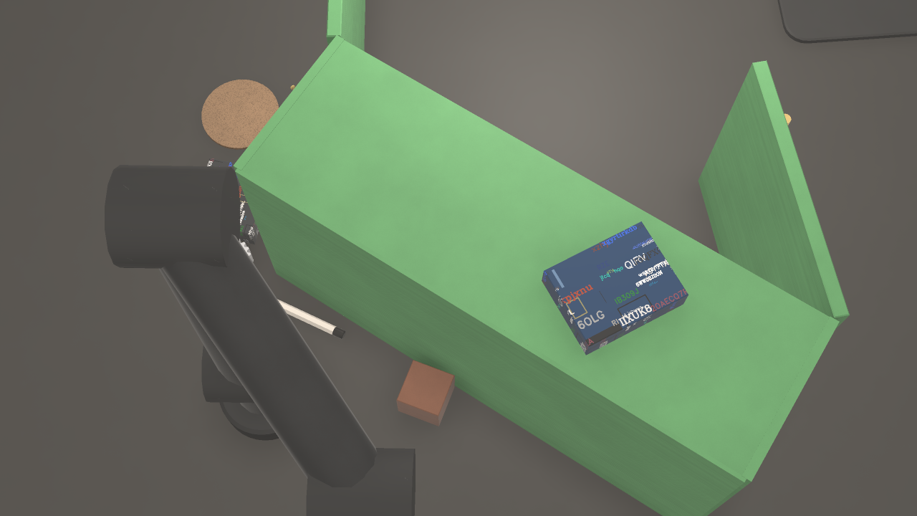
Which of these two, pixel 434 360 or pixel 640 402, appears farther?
pixel 434 360

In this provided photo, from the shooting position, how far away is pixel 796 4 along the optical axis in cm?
141.5

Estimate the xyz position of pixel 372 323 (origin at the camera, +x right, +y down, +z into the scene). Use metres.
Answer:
(-0.091, 0.069, 1.229)

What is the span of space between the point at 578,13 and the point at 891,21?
0.379 meters

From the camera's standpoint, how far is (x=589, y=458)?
1.175 meters

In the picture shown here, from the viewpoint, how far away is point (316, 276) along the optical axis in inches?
47.32

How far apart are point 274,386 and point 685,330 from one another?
36.5 centimetres

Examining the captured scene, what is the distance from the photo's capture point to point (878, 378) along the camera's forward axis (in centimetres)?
125.5

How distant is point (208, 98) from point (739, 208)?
2.053 feet

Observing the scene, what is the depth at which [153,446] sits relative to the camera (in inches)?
48.20

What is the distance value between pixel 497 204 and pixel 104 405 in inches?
19.82

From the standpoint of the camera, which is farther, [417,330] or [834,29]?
[834,29]

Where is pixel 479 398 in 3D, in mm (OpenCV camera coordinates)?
(23, 150, 1234)

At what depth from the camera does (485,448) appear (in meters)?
1.225

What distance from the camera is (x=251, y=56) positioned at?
4.583ft

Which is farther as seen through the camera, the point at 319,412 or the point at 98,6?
the point at 98,6

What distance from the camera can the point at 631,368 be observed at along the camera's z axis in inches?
38.73
